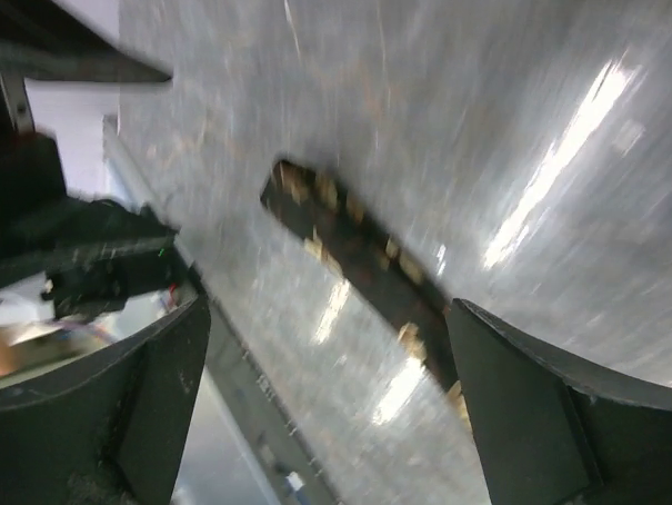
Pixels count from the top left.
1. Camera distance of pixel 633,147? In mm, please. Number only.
164
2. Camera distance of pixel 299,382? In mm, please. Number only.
391
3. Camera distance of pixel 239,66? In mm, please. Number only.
364
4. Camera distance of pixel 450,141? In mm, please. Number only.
225
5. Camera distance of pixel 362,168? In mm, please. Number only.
278
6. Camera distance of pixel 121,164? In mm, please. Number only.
678
